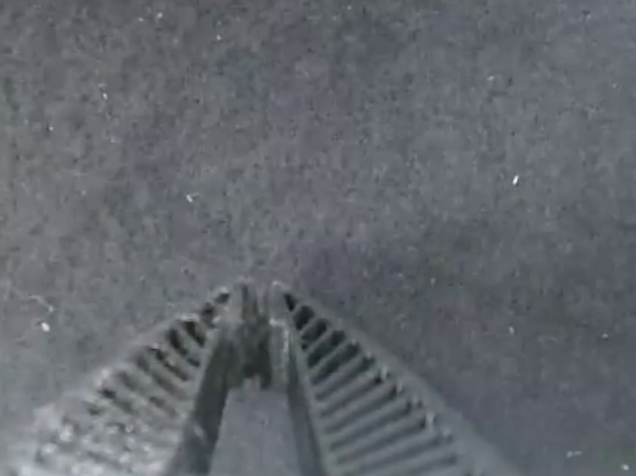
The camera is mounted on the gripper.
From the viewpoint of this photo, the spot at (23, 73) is 5.7 in away.
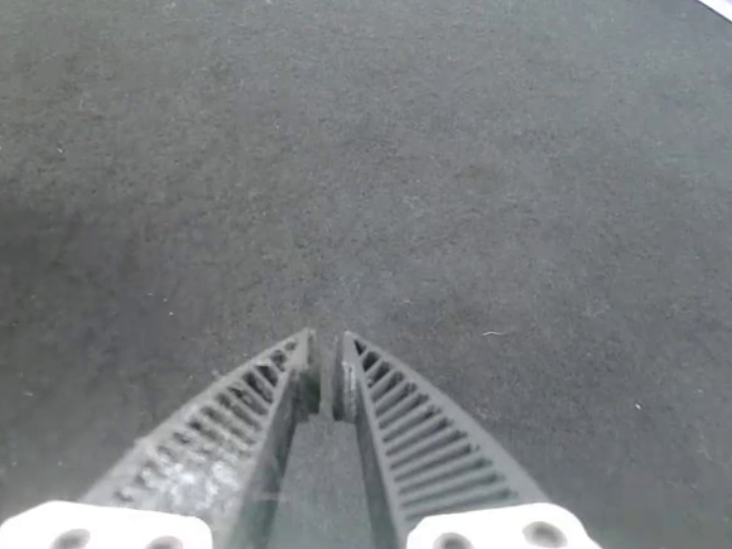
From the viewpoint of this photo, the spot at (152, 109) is 9.5 in away.
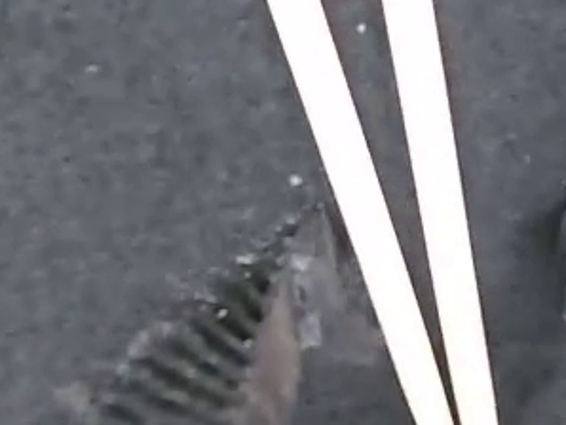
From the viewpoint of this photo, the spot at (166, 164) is 4.5 in away.
